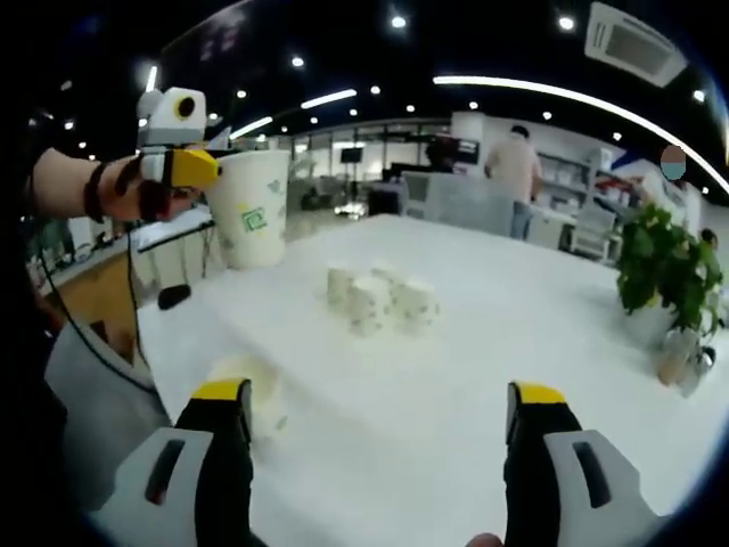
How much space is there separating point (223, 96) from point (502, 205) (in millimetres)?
5016

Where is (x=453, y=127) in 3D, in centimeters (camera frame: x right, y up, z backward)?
(165.8, 321.8, -427.6)

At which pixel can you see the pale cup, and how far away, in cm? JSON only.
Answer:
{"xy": [265, 403], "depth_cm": 15.7}

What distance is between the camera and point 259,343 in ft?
1.11

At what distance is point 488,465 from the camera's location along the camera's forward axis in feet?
0.56

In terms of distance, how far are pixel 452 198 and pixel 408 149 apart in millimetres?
4812

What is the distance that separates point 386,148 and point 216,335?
5.80 metres

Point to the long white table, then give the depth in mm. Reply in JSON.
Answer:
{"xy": [514, 331], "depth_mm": 377}

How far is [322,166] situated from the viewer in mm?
5287

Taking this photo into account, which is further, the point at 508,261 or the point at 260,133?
the point at 260,133

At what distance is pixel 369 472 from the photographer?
0.17 m

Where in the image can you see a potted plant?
(666, 274)

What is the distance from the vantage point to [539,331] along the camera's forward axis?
37.1 cm

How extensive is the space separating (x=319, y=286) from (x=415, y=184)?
1915mm

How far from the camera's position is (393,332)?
0.38m

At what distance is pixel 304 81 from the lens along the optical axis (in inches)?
123.88

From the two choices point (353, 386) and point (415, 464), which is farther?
point (353, 386)

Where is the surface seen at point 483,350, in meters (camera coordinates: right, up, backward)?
(0.166, -0.114, -0.337)

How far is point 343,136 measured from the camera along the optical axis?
5.16 m

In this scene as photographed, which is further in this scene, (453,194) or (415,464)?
(453,194)
